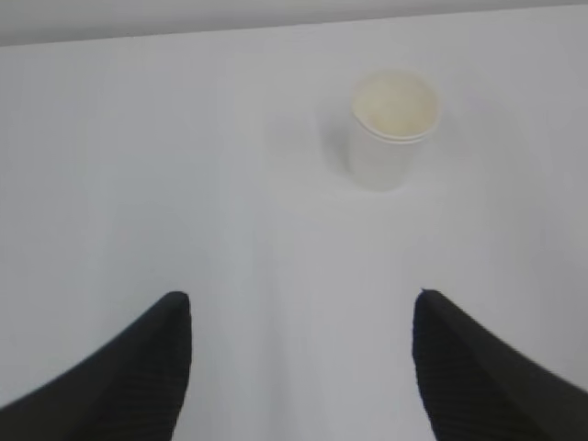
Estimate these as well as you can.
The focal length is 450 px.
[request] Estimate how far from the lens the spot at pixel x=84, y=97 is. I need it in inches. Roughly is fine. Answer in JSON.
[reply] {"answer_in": 18}
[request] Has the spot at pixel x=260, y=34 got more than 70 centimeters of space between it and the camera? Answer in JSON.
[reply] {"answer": false}
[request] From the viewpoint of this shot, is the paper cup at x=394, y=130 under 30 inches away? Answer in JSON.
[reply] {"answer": true}
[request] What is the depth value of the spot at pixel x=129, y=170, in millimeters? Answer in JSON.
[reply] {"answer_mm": 410}
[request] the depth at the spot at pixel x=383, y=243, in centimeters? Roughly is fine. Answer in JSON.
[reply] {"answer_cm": 37}
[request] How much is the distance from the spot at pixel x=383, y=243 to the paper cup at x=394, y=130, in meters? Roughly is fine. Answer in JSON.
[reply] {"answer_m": 0.09}
